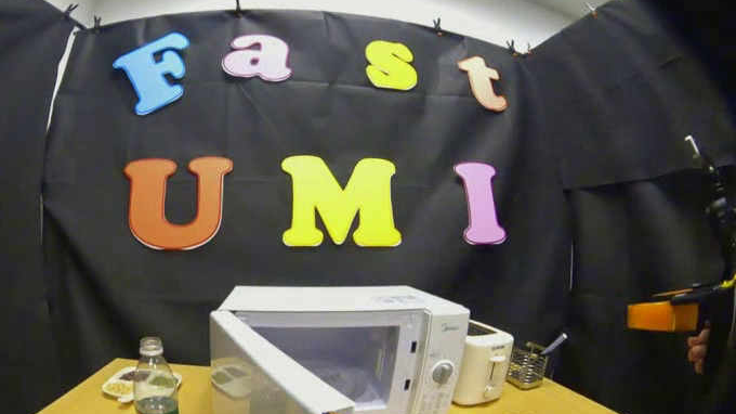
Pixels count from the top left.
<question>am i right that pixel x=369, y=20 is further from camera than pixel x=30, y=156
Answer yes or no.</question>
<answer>yes</answer>
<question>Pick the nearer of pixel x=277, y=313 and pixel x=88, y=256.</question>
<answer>pixel x=277, y=313</answer>
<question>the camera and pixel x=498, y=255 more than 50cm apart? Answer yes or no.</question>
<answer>yes</answer>
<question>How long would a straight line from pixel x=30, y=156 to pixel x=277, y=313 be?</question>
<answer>around 95.2cm</answer>
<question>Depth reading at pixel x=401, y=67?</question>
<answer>around 111.5cm</answer>
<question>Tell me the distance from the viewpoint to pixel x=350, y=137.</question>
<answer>around 100.3cm</answer>
